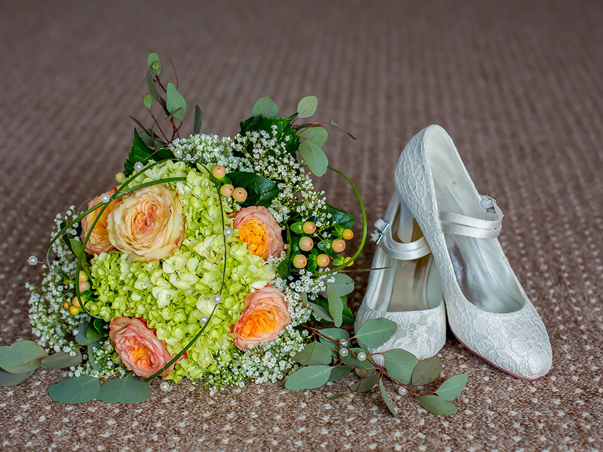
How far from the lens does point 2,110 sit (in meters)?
1.44

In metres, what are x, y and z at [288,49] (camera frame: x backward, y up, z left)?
(-1.87, 0.58, 0.04)

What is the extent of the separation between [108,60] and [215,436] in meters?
1.51

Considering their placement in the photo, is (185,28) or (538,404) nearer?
(538,404)

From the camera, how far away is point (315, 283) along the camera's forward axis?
2.06 feet

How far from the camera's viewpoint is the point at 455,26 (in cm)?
203

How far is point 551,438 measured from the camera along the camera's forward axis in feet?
1.83

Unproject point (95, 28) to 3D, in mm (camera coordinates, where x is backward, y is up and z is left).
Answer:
(-1985, 686, 714)

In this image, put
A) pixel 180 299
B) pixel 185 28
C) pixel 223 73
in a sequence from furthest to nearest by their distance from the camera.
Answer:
1. pixel 185 28
2. pixel 223 73
3. pixel 180 299

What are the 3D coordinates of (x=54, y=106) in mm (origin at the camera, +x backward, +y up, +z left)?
(-1485, 312, 644)

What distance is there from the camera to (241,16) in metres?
2.13

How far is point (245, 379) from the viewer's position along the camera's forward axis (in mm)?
640

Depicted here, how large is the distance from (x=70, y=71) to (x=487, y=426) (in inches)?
61.2

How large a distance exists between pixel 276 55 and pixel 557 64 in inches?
33.9

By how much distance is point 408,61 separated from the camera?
179cm

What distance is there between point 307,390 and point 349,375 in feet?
0.18

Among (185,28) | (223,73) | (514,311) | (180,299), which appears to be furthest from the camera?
(185,28)

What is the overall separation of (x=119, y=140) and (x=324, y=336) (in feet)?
2.90

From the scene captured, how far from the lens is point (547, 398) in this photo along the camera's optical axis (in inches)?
24.2

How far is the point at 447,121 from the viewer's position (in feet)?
4.79

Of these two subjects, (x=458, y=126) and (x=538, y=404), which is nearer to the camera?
(x=538, y=404)

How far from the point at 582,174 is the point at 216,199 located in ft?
2.98

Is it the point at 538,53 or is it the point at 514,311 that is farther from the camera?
the point at 538,53
